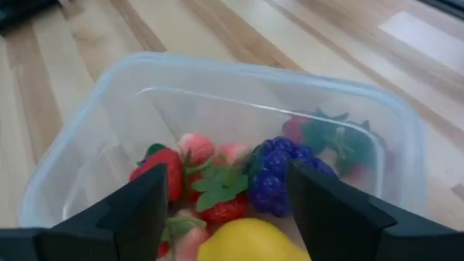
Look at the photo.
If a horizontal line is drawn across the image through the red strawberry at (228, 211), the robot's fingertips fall above it.
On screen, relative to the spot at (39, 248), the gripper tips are higher.
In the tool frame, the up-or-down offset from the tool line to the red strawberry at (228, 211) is 5.0 centimetres down.
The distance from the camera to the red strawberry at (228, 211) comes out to 16.6 centimetres.
